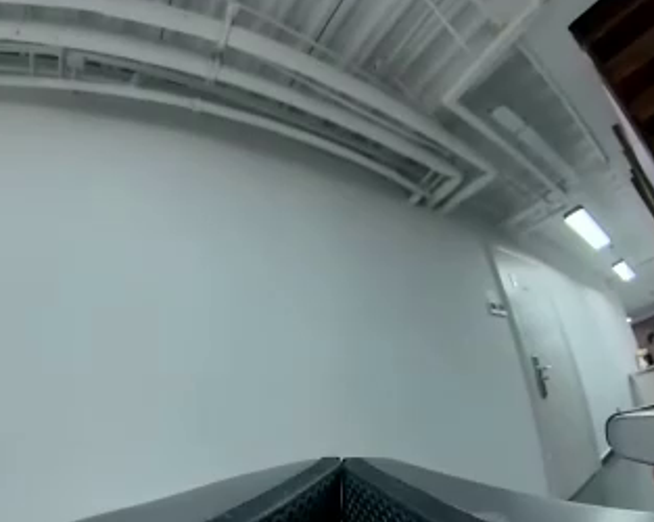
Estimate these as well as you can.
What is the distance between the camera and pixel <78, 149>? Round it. 1.1m
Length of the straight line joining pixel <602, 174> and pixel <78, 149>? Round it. 3.7m
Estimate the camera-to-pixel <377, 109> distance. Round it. 1.5m
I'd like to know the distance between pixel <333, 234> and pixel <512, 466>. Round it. 1.7m
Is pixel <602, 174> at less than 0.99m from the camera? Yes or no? No
